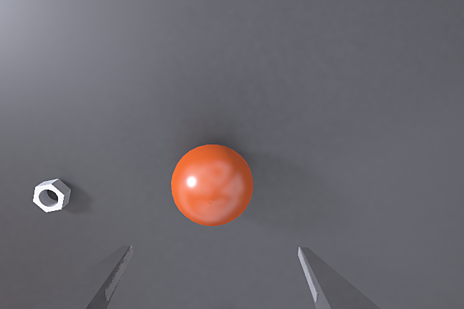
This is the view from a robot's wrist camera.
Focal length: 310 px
in-hand camera vertical offset from the tool axis to the ball seen at (212, 184) - Up: 2.3 cm
in-hand camera vertical offset from the tool axis to point (212, 55) - Up: 8.2 cm
in-hand camera vertical offset from the tool axis to point (201, 119) - Up: 4.8 cm
in-hand camera vertical offset from the tool axis to point (175, 72) - Up: 7.3 cm
gripper advance to level with the nut seen at (46, 200) - 5.4 cm
forward distance from the fingertips along the gripper's axis to the ball seen at (212, 184) - 1.7 cm
gripper lateral delta to the nut seen at (46, 200) - Left: 10.2 cm
